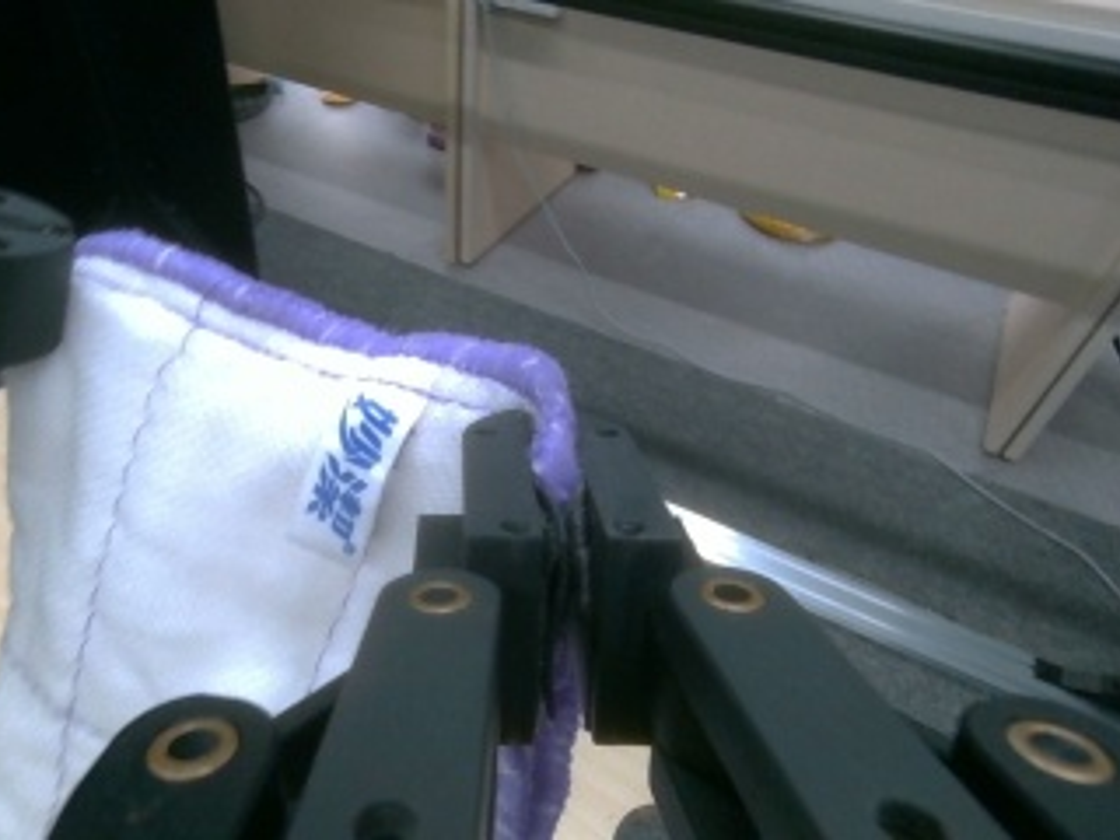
Question: Looking at this picture, how long is the small blue-printed label?
Answer: 2.5 cm

Question: What's the camera's distance to the cloth?
Answer: 12.9 cm

